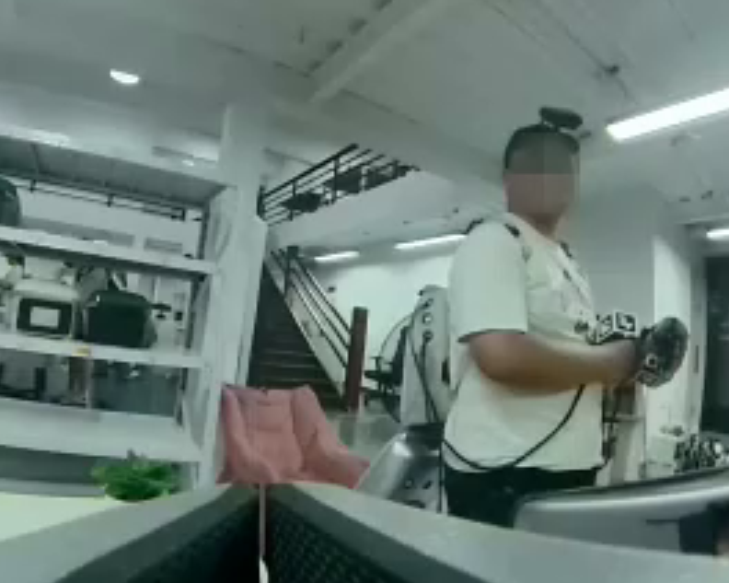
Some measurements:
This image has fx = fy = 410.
Question: Is the point at (354,402) in front of the point at (465,56), as seen from the camera?
Answer: No

Question: Between the point at (144,443) and the point at (142,167), how far is it?
Answer: Roughly 1.25 m in a straight line.

Question: Locate a plant with one point.
Answer: (139,479)

